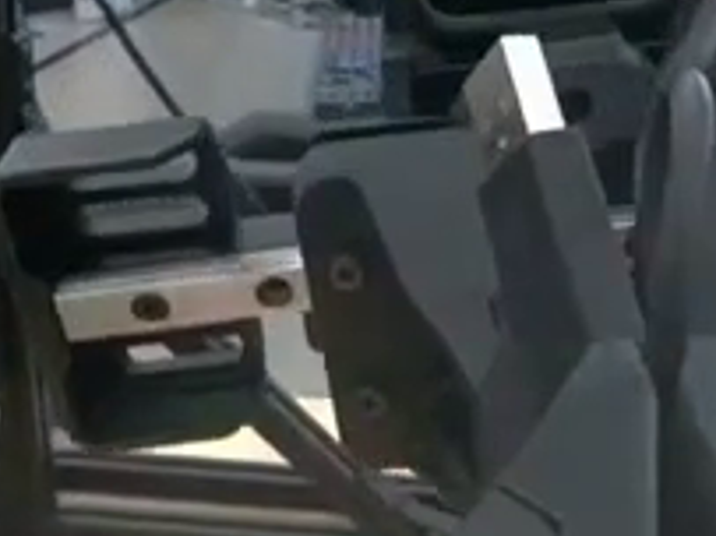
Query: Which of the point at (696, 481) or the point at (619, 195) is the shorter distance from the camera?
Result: point at (696, 481)
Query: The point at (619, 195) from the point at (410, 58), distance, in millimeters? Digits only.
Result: 42
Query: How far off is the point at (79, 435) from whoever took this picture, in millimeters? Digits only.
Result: 205
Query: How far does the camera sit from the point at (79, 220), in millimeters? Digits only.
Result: 199
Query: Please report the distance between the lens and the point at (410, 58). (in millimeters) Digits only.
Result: 194
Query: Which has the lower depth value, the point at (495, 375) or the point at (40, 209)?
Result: point at (495, 375)
